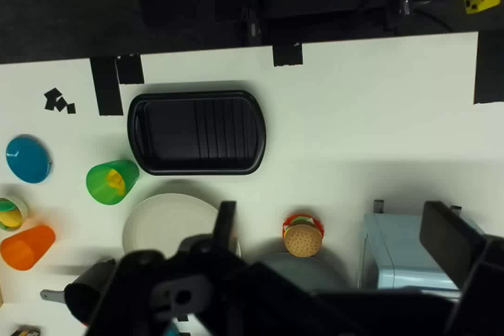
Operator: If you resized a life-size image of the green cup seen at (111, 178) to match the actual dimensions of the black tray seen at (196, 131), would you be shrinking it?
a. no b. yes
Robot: a
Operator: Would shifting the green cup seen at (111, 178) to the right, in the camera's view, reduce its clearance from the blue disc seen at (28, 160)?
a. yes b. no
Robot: b
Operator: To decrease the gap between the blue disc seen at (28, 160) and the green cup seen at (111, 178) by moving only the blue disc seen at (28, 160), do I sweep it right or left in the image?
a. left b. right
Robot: b
